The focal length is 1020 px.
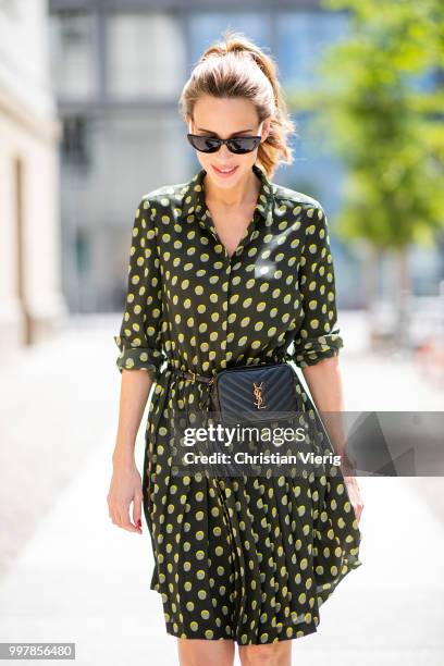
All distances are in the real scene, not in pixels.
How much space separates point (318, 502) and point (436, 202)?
1672 centimetres

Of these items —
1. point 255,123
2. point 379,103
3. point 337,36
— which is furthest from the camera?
point 337,36

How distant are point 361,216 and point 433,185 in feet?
10.3

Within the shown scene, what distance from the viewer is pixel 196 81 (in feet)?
7.14

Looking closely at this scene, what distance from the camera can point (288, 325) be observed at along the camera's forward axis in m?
2.27

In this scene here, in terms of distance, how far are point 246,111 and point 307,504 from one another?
2.86ft

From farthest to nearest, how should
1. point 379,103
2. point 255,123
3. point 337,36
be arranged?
1. point 337,36
2. point 379,103
3. point 255,123

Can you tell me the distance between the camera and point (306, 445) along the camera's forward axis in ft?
7.50

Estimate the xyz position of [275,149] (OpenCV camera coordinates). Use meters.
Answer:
(0.13, -0.43, 2.42)

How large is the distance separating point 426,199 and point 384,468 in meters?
16.8

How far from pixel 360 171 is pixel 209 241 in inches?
670

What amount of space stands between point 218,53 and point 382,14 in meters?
9.10

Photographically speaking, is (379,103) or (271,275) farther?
(379,103)

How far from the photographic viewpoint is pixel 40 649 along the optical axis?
3.67m

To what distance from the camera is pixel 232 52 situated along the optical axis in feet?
7.42

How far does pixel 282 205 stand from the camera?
232cm

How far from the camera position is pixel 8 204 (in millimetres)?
18375

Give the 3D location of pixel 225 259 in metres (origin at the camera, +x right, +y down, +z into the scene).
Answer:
(0.01, -0.16, 2.24)

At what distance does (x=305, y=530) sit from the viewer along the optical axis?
2.27 metres

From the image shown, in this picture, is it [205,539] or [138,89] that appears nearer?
[205,539]

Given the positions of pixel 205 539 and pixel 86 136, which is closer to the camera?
pixel 205 539

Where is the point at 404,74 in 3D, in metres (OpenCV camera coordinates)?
(2.66, -3.77, 14.94)

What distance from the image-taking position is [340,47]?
14.0 metres
